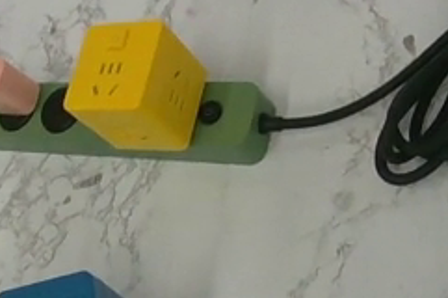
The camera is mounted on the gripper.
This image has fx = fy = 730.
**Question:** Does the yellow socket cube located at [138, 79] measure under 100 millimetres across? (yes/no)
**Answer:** Yes

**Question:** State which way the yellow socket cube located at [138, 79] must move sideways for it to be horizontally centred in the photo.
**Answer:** Right

